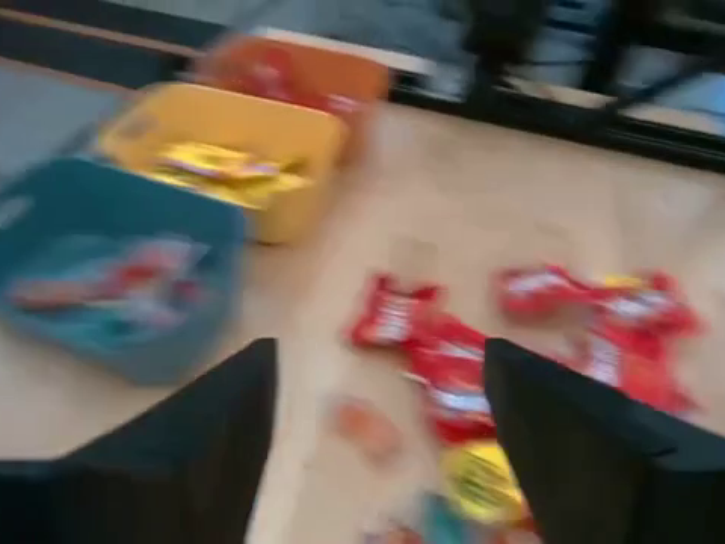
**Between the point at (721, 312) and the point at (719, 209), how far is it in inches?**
7.6

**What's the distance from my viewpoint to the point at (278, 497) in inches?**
12.1

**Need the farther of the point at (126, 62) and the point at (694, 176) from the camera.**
point at (126, 62)

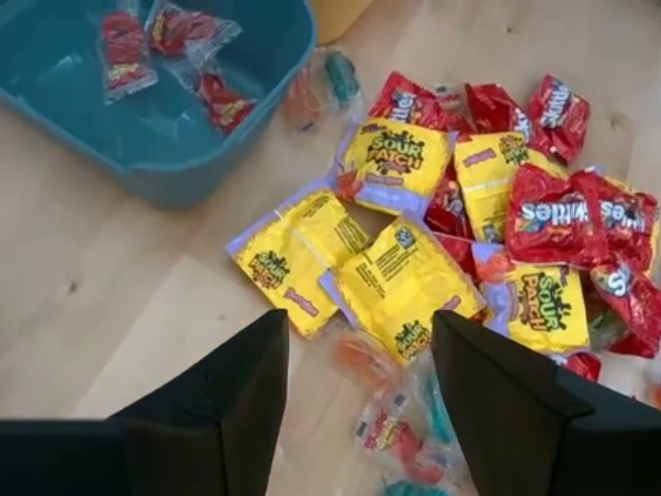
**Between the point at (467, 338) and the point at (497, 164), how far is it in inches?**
9.7

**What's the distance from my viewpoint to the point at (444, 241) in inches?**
11.2

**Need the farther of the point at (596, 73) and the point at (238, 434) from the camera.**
point at (596, 73)

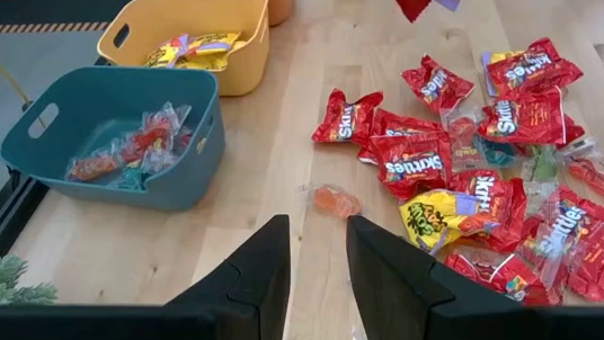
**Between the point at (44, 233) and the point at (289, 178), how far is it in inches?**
10.4

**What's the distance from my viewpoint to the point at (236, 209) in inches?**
14.4

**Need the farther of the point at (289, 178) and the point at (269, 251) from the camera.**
point at (289, 178)

